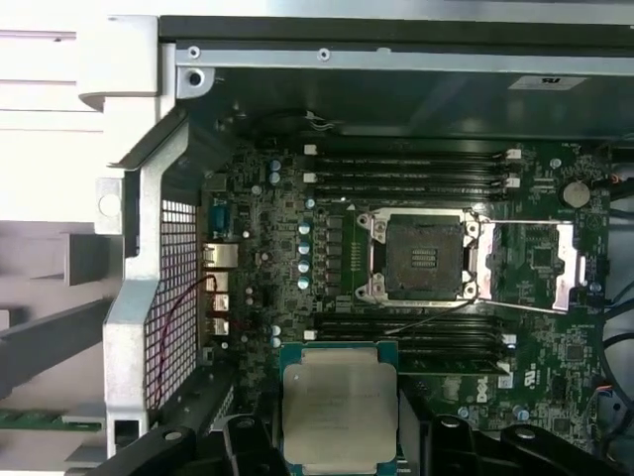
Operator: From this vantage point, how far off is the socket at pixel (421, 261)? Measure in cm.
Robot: 30.1 cm
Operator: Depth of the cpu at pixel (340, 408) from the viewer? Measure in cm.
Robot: 14.2 cm
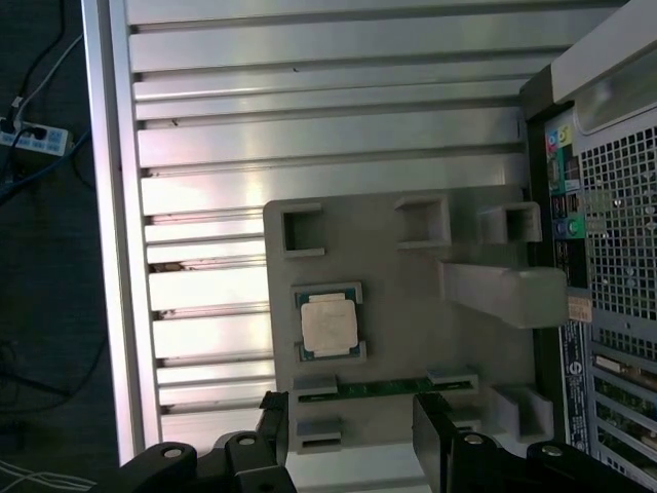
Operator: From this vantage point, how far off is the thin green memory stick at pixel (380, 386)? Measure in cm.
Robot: 32.9 cm
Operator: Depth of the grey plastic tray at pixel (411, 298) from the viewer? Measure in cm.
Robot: 33.7 cm
